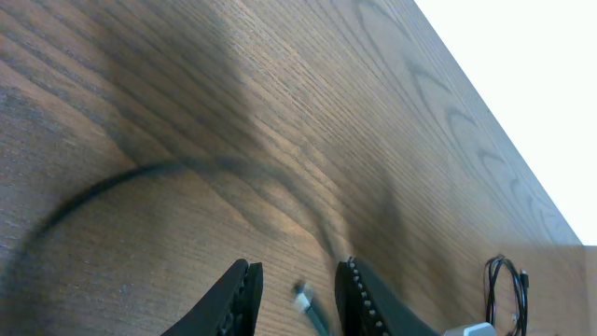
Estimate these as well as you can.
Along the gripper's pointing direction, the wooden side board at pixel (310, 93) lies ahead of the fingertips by 18cm.
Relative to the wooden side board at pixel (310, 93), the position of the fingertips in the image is lower.
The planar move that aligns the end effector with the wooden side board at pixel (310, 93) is 1cm right and 2cm up.
